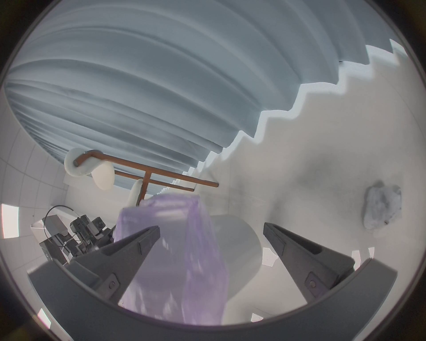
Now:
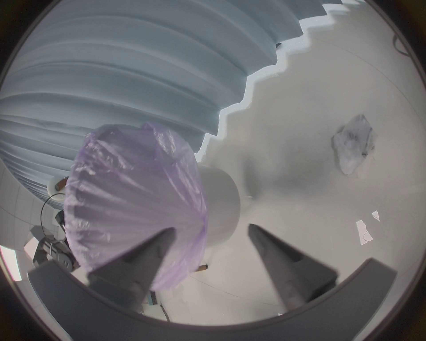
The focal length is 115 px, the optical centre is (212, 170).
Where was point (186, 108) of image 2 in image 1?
[229, 102]
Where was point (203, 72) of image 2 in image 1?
[259, 69]
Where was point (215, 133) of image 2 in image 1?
[252, 134]
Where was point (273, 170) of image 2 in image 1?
[303, 194]
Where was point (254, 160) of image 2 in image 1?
[287, 177]
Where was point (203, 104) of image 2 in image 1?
[246, 100]
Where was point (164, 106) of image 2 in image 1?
[206, 95]
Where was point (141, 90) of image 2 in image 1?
[183, 72]
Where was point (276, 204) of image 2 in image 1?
[296, 226]
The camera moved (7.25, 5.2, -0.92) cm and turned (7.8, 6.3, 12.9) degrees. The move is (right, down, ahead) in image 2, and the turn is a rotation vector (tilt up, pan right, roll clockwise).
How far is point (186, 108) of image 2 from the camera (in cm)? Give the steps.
Same point in image 1: (229, 102)
Lens distortion: too large to triangulate
Estimated depth ≈ 43.6 cm
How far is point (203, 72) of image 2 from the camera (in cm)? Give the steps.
Same point in image 1: (259, 69)
Lens distortion: too large to triangulate
Estimated depth ≈ 31.9 cm
